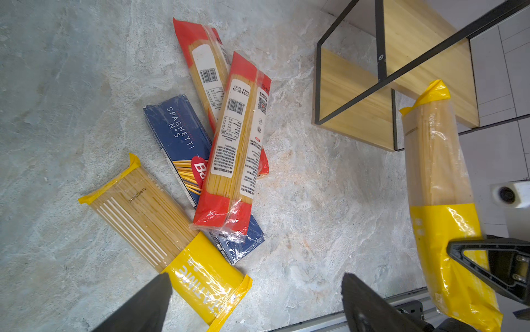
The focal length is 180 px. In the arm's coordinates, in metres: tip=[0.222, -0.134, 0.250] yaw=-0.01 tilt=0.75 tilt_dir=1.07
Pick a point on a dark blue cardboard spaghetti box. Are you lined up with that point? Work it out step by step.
Dark blue cardboard spaghetti box: at (179, 132)
Going straight down, the gripper lands at: (205, 233)
Gap right in the picture: about -0.044 m
Gap up in the picture: about 0.143 m
Picture right, in the arm's axes = (cos(yaw), sin(yaw)) = (cos(-0.01), sin(-0.01)) = (1.000, -0.010)
Picture up, in the arm's axes = (-sin(yaw), cos(yaw)) = (0.010, 1.000)
Move = gap right * picture right + gap up * picture up = -0.044 * (1.000, -0.010) + 0.143 * (0.010, 1.000) = (-0.043, 0.143) m
Goal = tip + move = (0.222, -0.134) + (-0.043, 0.143) = (0.179, 0.009) m
Distance to move = sqrt((-0.043)^2 + 0.143^2) = 0.149 m
Lined up (within 0.02 m)? 0.149 >= 0.02, so no
